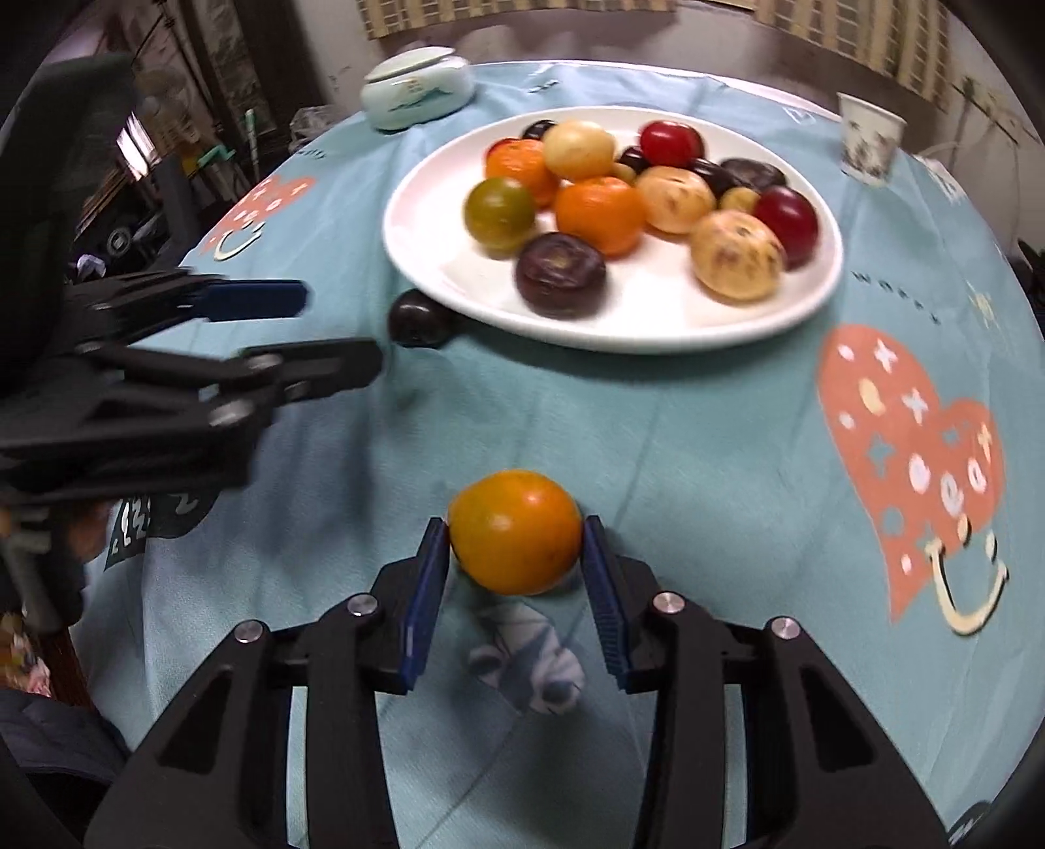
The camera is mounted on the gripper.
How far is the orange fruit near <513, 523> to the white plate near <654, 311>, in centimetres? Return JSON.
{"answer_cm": 11.6}
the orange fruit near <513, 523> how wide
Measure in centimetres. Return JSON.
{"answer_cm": 3.8}
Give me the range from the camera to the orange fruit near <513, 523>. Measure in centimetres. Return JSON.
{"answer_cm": 10.5}
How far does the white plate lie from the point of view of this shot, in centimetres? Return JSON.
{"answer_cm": 16.5}
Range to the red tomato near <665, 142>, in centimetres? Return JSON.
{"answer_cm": 16.8}
